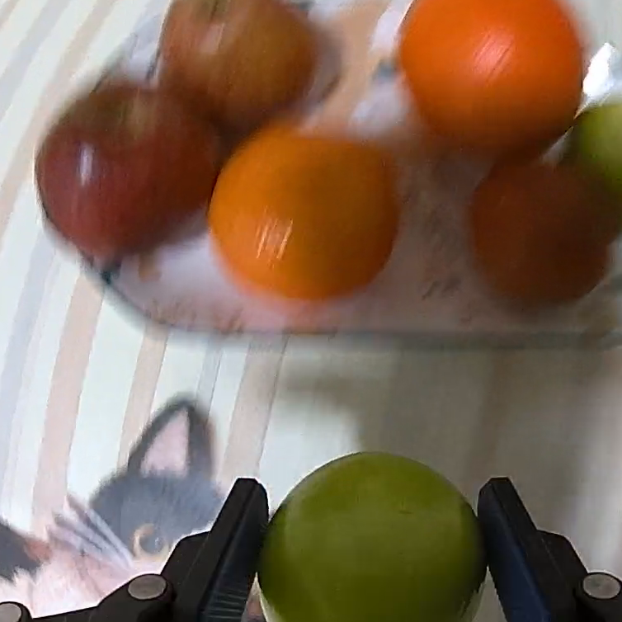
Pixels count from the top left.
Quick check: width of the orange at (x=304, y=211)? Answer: 6.1 cm
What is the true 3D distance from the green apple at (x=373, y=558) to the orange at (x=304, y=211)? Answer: 10.1 cm
